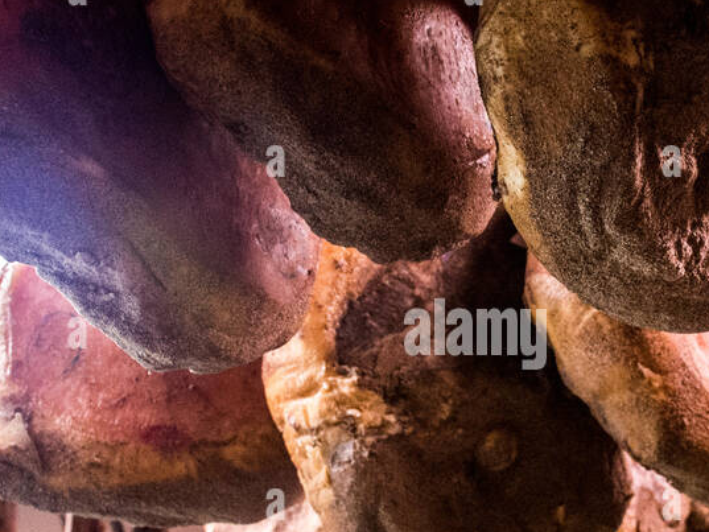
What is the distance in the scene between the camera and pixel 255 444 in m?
1.47

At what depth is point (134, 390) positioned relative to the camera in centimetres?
144

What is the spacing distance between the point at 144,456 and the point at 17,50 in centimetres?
63

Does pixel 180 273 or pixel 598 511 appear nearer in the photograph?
pixel 180 273

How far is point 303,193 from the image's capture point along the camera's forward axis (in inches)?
36.1

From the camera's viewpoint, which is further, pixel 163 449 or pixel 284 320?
pixel 163 449

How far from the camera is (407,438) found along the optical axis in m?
1.34

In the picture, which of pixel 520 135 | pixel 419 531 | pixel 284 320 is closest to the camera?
pixel 520 135

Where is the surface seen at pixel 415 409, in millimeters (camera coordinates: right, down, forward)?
(66, 156, 1348)

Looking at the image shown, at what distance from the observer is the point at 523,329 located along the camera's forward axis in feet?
4.58

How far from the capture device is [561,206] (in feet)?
2.79

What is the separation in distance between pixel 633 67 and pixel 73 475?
2.86 ft

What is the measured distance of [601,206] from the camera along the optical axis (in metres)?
0.84

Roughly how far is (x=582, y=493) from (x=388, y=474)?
25cm

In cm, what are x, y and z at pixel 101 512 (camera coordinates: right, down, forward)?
(-30, 29, 148)

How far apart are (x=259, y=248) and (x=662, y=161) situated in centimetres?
35

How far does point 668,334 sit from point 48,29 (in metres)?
0.68

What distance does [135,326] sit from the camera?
3.30 feet

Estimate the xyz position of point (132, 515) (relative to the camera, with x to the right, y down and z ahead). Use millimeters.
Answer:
(-261, 296, 1483)

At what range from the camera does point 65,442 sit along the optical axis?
142 centimetres

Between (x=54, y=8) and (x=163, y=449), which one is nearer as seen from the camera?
(x=54, y=8)

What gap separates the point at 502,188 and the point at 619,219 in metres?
0.09

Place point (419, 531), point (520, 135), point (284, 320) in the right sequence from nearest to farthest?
point (520, 135) → point (284, 320) → point (419, 531)
